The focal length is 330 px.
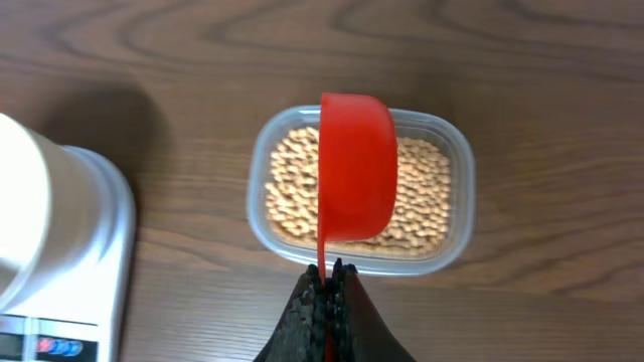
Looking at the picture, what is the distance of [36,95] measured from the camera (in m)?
0.364

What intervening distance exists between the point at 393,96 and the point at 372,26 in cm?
7.9

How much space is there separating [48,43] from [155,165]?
207 millimetres

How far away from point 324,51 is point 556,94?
22.6 centimetres

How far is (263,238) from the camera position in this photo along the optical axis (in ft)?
0.777

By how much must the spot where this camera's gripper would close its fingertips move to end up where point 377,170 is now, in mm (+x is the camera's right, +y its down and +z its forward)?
(18, -37, 4)

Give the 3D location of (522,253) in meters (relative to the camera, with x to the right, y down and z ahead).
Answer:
(0.178, 0.065, 0.283)

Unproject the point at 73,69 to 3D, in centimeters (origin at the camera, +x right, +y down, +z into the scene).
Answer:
(-27.6, -12.3, 36.4)

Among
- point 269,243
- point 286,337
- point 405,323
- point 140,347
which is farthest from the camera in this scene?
point 140,347

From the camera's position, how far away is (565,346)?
267 millimetres

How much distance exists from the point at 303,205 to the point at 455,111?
0.176 meters

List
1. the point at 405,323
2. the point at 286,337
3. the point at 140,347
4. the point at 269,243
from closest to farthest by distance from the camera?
the point at 286,337 < the point at 269,243 < the point at 405,323 < the point at 140,347

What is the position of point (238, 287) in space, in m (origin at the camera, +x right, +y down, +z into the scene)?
(-0.075, 0.101, 0.304)

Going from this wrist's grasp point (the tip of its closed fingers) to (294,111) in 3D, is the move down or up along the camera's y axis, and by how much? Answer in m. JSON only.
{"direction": "up", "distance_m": 0.087}

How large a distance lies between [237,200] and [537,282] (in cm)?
27.8

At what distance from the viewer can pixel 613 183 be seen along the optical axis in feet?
0.936

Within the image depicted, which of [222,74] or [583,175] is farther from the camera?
[222,74]

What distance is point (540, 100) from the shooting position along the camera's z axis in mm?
304

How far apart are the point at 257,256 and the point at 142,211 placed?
5.01 inches

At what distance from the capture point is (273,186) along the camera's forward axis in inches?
9.98

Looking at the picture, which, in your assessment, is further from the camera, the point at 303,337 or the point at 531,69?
the point at 531,69

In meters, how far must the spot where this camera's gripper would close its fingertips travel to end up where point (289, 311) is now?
0.021

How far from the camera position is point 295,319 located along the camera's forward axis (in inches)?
2.79

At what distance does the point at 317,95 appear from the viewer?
0.327 meters

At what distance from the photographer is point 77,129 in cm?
35.1

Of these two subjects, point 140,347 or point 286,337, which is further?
point 140,347

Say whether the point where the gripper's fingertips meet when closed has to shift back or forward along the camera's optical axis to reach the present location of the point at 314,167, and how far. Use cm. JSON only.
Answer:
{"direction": "forward", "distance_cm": 16.0}
